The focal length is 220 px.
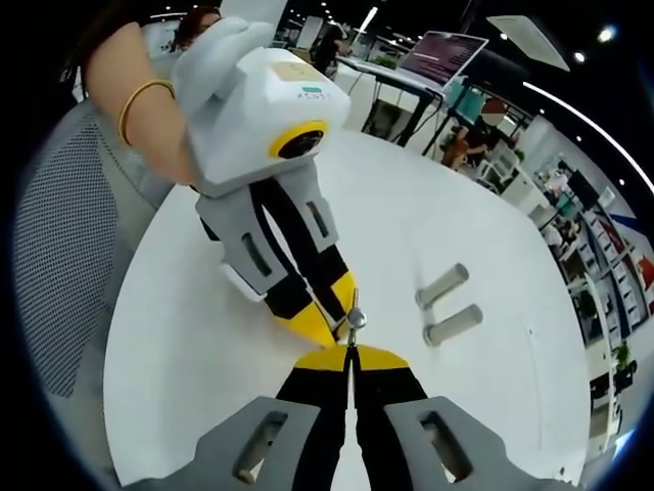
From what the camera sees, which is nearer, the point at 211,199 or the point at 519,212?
the point at 211,199

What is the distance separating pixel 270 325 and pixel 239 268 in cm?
7.7

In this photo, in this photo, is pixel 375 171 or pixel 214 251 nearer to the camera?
pixel 214 251

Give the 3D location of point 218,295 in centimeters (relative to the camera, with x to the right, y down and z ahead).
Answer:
(-10.4, 3.8, 16.1)

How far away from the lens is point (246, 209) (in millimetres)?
109

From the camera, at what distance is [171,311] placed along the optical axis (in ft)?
0.44

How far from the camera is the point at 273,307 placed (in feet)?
0.39

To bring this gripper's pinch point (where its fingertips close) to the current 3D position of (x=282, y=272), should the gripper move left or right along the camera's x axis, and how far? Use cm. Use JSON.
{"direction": "left", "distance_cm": 3.7}

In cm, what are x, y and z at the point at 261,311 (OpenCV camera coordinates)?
(-6.6, 5.1, 16.7)

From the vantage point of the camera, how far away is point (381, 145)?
0.46 m

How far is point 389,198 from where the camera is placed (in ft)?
1.07

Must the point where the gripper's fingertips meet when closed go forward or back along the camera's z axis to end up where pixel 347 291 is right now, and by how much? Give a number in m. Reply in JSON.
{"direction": "forward", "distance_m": 0.023}

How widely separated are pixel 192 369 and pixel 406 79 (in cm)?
62.8

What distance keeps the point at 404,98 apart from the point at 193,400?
2140mm

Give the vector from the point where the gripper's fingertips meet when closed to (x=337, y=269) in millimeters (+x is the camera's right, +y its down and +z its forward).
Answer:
(-6, -49, 22)

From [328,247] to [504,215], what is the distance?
650 millimetres

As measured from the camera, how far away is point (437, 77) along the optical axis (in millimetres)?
401

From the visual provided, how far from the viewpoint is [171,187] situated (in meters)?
0.21

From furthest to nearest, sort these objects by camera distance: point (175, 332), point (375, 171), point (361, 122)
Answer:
point (361, 122), point (375, 171), point (175, 332)

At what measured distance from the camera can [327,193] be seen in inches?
11.14

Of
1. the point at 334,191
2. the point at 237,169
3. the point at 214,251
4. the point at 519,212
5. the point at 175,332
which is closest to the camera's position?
the point at 237,169

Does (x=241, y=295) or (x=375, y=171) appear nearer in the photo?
(x=241, y=295)

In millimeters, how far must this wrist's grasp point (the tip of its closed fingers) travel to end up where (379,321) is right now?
79

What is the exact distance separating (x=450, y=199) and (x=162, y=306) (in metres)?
0.50

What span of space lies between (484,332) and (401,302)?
0.468 feet

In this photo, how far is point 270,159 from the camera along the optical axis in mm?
87

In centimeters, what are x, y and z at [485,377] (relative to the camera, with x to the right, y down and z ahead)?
(18.0, 15.8, 18.8)
